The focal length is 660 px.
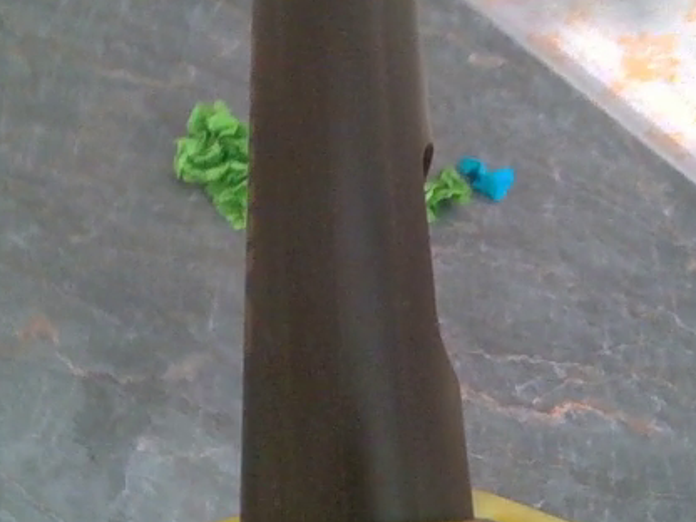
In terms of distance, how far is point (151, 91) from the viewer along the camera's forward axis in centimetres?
41.9

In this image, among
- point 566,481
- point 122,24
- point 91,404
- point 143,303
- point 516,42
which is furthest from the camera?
point 516,42

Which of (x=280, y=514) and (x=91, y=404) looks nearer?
(x=280, y=514)

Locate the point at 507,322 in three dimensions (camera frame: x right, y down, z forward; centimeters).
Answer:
(10.7, 4.1, 44.0)

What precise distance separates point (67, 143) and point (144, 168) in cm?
4.5

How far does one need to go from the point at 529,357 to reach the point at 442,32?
275 mm

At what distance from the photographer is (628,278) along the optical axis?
49.8 cm

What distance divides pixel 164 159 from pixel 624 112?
0.409 m

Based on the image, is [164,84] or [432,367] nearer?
[432,367]

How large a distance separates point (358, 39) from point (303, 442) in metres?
0.045

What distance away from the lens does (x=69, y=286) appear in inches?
13.73

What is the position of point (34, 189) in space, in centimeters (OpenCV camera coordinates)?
(-17.4, -3.9, 36.5)

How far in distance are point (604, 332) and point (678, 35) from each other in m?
0.260

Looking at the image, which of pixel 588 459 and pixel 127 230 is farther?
pixel 588 459

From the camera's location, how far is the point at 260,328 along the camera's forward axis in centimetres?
6.8

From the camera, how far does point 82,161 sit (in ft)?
1.255

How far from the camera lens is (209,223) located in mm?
394

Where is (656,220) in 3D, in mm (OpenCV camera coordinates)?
(253, -33, 538)

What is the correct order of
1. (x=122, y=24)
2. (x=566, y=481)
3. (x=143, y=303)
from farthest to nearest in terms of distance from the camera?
1. (x=122, y=24)
2. (x=566, y=481)
3. (x=143, y=303)

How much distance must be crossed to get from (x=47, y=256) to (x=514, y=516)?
330mm

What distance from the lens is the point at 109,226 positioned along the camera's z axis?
37.1 centimetres

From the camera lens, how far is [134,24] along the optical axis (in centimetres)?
43.6

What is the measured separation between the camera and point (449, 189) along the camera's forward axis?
1.453 ft
